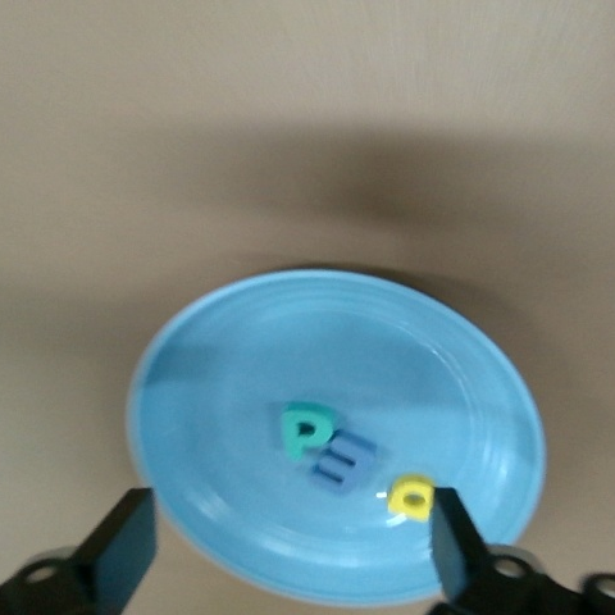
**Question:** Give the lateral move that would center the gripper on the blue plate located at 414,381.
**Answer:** 5 centimeters to the right, approximately.

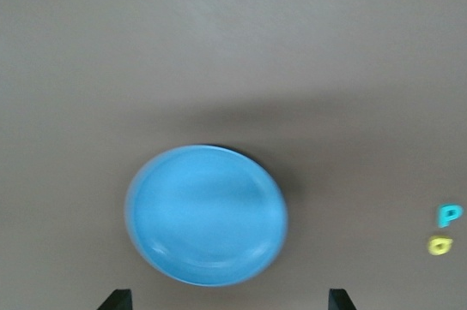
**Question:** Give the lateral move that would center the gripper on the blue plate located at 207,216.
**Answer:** 5 centimeters to the left, approximately.

